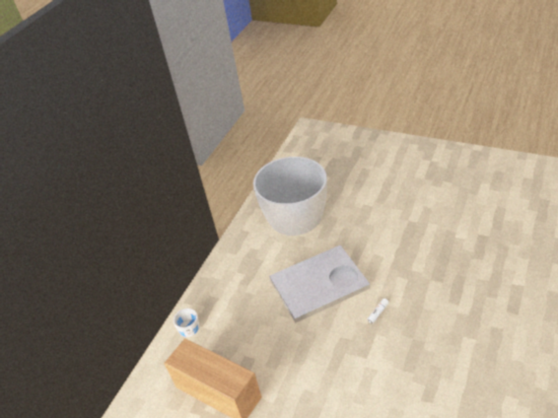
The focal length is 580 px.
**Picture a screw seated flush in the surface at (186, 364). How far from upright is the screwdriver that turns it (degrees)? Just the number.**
0

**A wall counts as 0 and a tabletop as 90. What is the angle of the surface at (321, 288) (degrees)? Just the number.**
90

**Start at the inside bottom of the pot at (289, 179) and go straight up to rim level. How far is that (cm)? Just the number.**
8

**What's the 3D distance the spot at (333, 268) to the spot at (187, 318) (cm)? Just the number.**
24

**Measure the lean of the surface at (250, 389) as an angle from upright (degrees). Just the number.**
0

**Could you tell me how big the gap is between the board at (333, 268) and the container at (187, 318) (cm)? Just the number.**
13

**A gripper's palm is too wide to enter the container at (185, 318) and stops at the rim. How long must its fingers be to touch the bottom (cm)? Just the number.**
2

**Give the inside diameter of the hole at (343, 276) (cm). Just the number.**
4

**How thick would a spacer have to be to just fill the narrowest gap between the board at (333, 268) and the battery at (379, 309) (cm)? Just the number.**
3

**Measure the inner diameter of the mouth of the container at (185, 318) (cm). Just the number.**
3

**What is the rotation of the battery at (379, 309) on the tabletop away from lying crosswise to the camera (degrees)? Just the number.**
51

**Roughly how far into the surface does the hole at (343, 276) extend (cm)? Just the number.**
1

